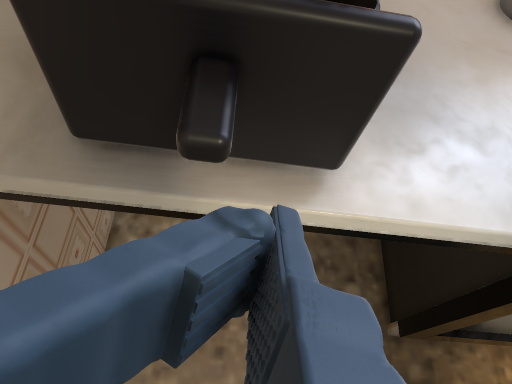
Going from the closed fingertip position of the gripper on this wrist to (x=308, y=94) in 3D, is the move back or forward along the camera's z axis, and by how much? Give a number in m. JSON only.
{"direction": "forward", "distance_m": 0.124}

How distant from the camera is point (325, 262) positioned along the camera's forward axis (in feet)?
3.895

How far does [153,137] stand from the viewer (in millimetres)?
320

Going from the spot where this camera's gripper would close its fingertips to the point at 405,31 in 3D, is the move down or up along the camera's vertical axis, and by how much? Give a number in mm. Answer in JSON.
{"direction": "up", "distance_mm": 114}

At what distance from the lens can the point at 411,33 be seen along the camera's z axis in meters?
0.223

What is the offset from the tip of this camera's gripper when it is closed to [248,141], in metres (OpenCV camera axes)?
(-0.008, -0.062, 0.175)

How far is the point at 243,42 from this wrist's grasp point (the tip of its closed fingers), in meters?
0.142

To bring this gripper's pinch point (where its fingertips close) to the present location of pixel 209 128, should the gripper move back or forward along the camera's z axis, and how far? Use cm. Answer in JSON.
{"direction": "forward", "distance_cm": 6.4}

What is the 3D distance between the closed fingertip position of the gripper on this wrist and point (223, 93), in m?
0.112

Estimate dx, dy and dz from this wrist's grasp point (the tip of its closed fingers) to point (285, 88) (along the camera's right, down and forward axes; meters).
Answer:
(0.019, -0.092, 0.120)

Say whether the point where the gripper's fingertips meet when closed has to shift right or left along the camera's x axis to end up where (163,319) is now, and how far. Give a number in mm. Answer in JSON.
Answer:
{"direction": "left", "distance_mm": 23}

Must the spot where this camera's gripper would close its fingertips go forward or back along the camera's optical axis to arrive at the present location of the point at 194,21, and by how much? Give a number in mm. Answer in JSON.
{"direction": "forward", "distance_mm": 77}

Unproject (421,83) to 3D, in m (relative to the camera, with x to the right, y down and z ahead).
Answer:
(0.203, -0.133, 0.458)

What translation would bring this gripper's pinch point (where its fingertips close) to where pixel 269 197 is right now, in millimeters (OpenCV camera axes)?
(11, -13, 205)

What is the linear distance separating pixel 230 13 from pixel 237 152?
0.136 meters

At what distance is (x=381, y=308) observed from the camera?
1.140m

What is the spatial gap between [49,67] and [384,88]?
0.762 ft

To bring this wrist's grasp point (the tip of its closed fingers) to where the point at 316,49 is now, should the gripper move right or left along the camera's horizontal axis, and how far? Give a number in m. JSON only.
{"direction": "right", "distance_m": 0.036}

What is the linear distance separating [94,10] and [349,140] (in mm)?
205

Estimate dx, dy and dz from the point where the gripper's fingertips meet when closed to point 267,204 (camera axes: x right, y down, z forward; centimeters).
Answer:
(0.9, -0.7, 20.1)
